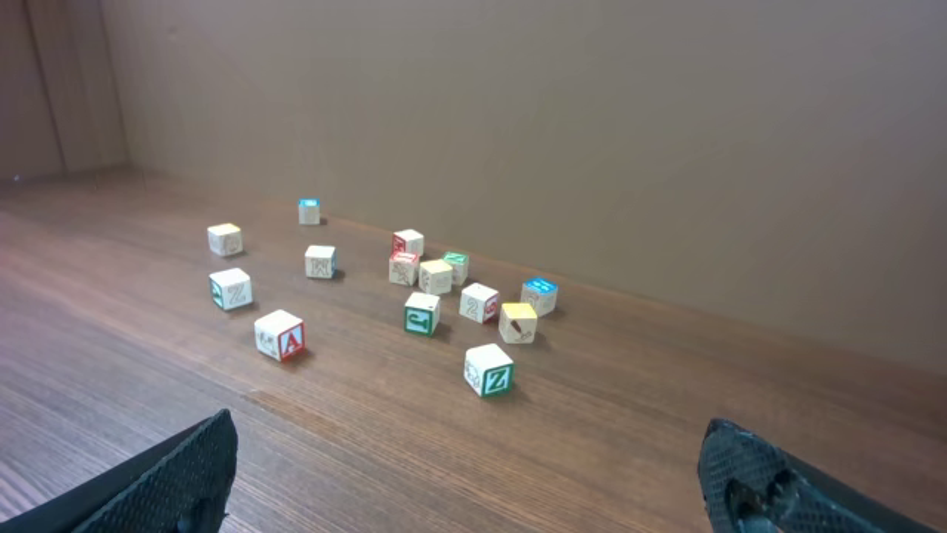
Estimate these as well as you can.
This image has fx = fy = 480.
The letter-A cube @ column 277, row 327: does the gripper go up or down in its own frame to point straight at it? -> Down
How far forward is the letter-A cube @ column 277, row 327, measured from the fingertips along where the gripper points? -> 0.282 metres
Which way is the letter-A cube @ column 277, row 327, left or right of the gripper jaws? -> Left
